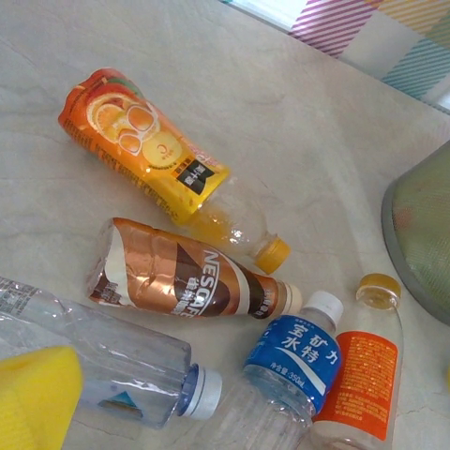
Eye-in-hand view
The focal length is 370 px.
A caption banner slides in from one edge of the photo. From which edge, bottom or top, must it come to cover the orange juice bottle at (107, 114) before the orange-label bottle at (361, 396)?
Answer: top
In standard pixel coordinates, does the orange juice bottle at (107, 114) have a larger x-coordinate than the blue-labelled bottle at (298, 363)?
Answer: no
Would it be false to say the blue-labelled bottle at (298, 363) is to the right of the orange juice bottle at (107, 114) from the camera's view?
Answer: no
From the camera's view, if a tape measure were pulled out from the orange-label bottle at (361, 396) to reach the gripper, which way would it extend, left or right?
Answer: left
Suppose the orange-label bottle at (361, 396) stays put and the gripper edges left from the camera's view. Does the gap between them shrink?
Answer: no
